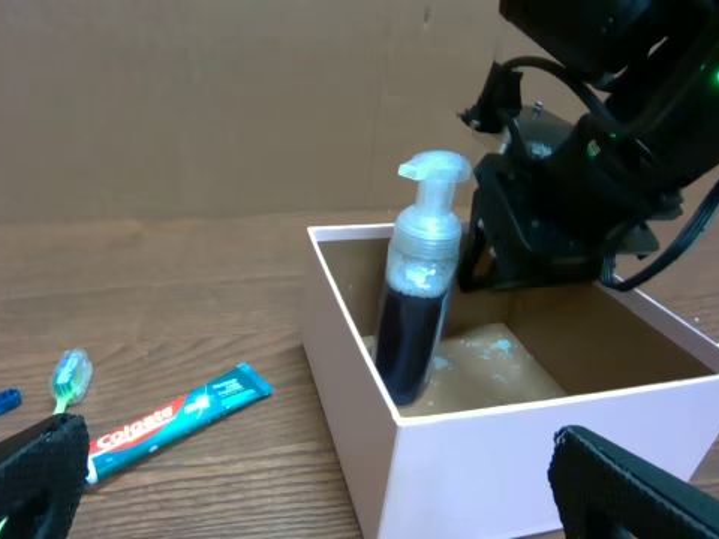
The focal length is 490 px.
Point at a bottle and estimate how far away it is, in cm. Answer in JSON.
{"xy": [427, 232], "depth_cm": 28.5}
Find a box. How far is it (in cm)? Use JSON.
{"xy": [444, 469], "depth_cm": 21.5}
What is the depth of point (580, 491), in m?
0.085
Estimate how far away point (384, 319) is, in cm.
32.3
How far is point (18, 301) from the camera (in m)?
0.429
